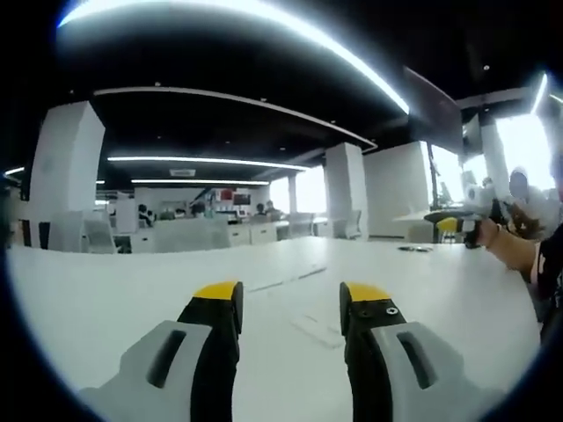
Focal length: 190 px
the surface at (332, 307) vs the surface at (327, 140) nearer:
surface at (332, 307)
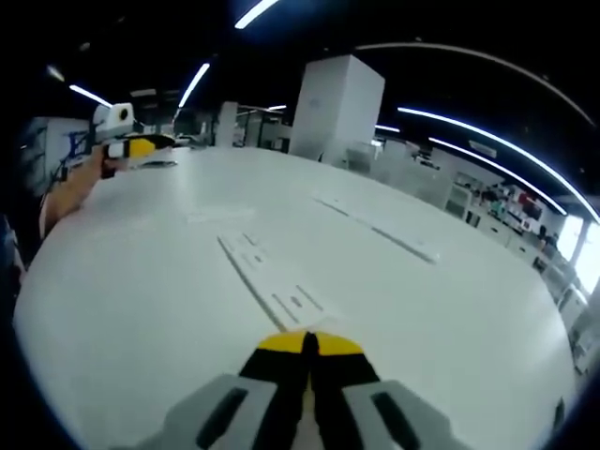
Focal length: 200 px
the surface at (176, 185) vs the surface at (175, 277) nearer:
surface at (175, 277)
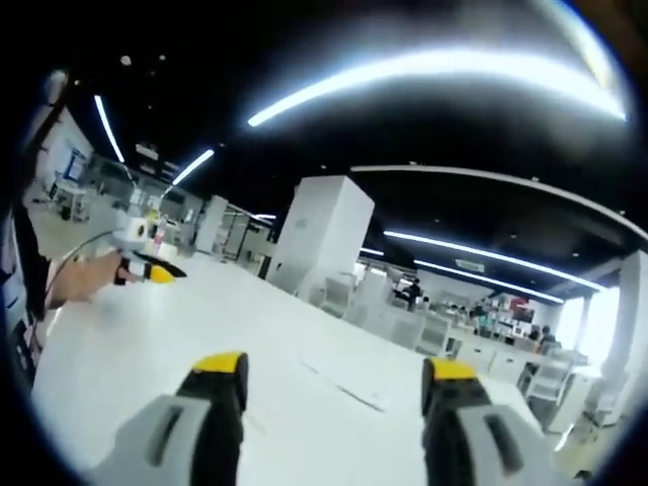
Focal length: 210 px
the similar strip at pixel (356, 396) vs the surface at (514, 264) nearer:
similar strip at pixel (356, 396)
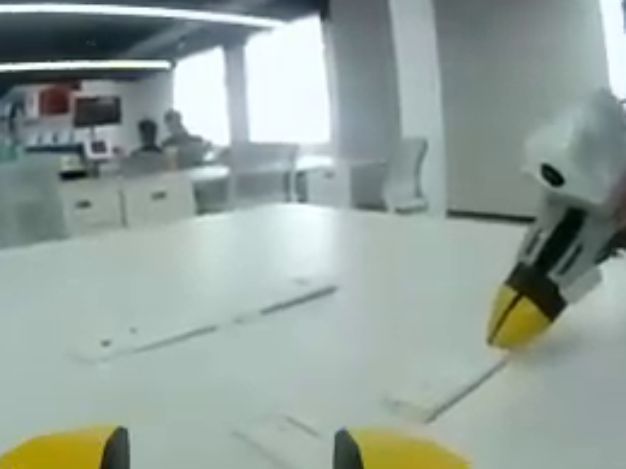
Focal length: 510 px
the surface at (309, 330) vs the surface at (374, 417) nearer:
surface at (374, 417)
